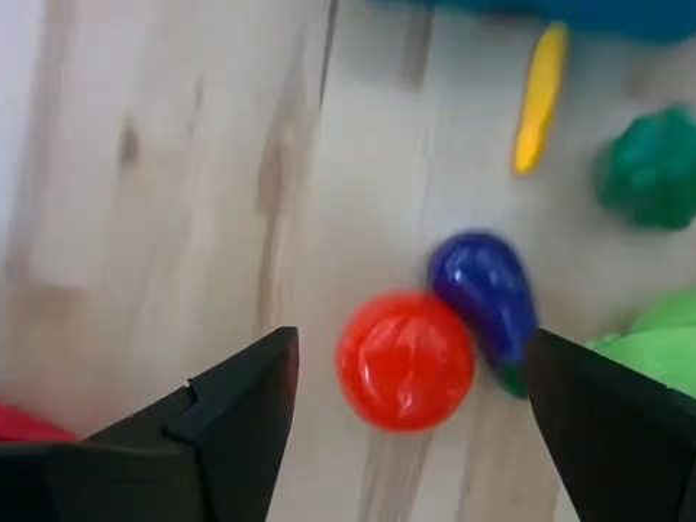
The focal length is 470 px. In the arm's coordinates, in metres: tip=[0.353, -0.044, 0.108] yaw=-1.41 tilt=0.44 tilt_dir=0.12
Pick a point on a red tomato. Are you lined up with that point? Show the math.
Red tomato: pixel (405, 360)
Spot straight below the gripper: (392, 332)
Offset right in the picture ≈ 0.005 m
Offset up in the picture ≈ -0.011 m
Picture right, in the arm's axes = (cos(yaw), sin(yaw)) = (cos(-1.41), sin(-1.41)) = (0.160, -0.987)
Picture up, in the arm's axes = (-sin(yaw), cos(yaw)) = (0.987, 0.160)
Move = offset right * picture right + offset up * picture up = 0.005 * (0.160, -0.987) + (-0.011) * (0.987, 0.160) = (-0.010, -0.007) m
New position = tip + move = (0.353, -0.044) + (-0.010, -0.007) = (0.343, -0.051) m
Length of the move = sqrt((-0.010)^2 + (-0.007)^2) = 0.012 m
Lined up (within 0.02 m)? 0.012 < 0.02, so yes
